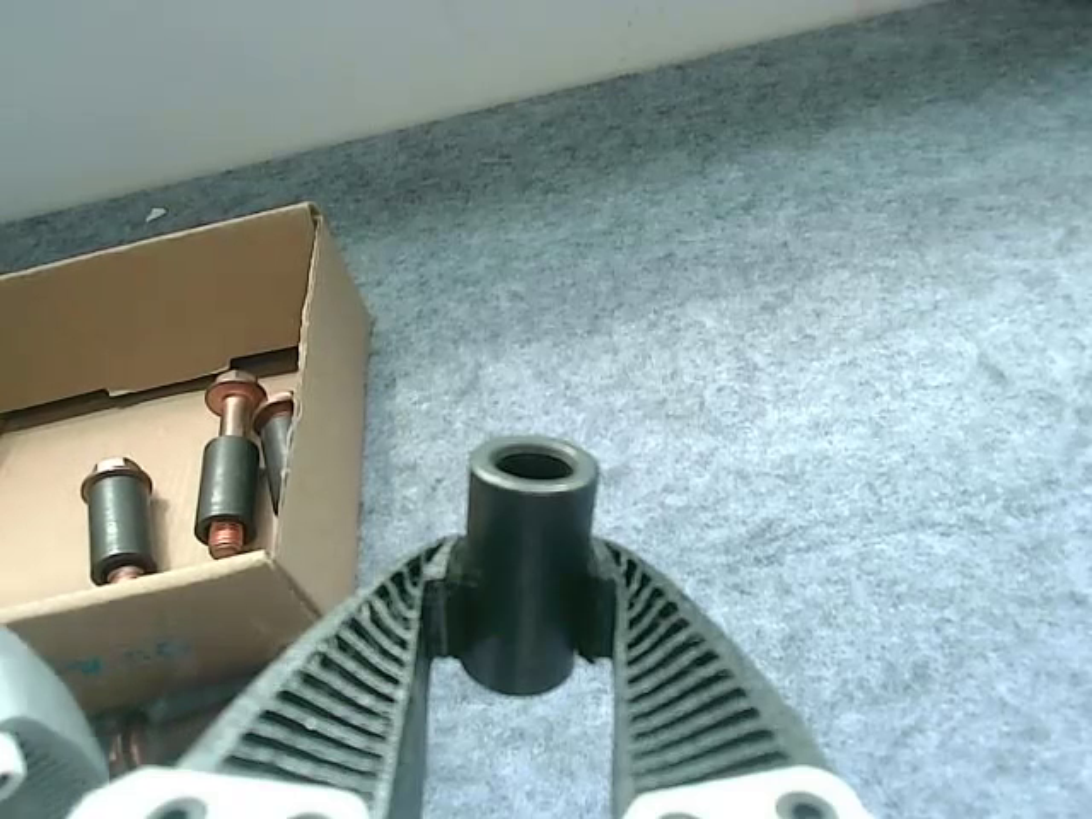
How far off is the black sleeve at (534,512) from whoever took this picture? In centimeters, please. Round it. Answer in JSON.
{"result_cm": 10}
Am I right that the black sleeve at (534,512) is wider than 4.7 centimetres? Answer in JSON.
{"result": false}
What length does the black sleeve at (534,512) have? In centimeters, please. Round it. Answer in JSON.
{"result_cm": 4}
